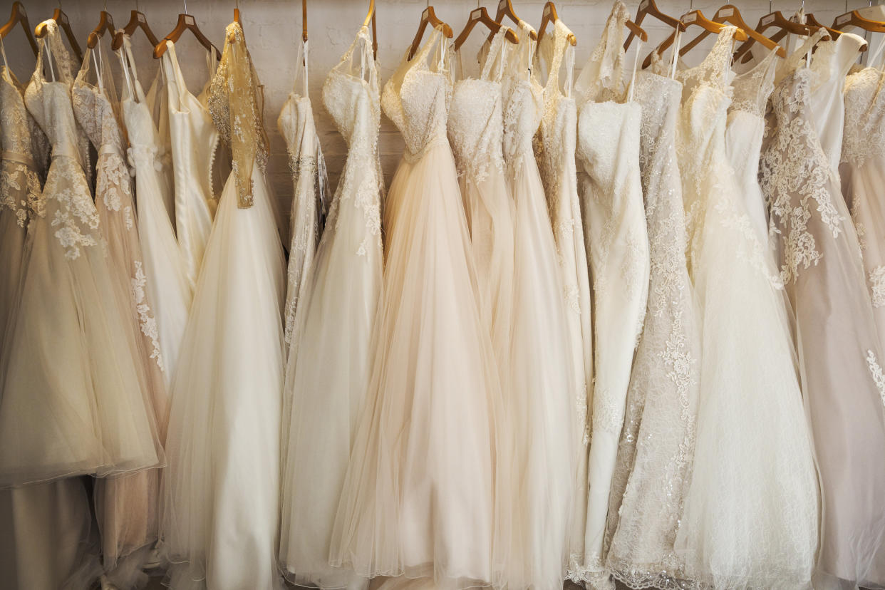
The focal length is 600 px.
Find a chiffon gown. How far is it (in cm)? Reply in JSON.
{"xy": [570, 249], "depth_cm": 168.8}
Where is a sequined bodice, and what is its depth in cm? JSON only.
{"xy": [420, 96], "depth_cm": 167.2}
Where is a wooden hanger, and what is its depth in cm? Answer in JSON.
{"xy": [738, 22], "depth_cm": 179.3}
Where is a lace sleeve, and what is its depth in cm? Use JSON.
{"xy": [239, 112], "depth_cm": 168.2}
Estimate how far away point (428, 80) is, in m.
1.67
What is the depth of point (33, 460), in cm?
148.6
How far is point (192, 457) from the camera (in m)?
1.62
